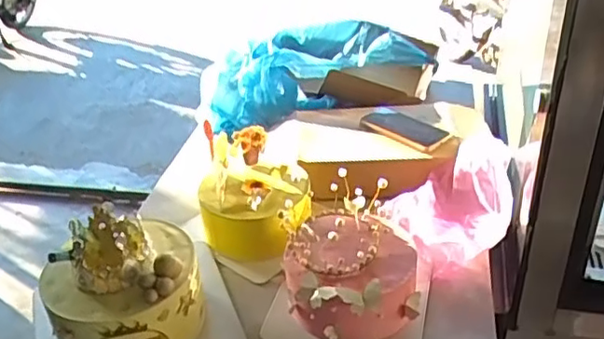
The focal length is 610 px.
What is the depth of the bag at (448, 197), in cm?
95.8
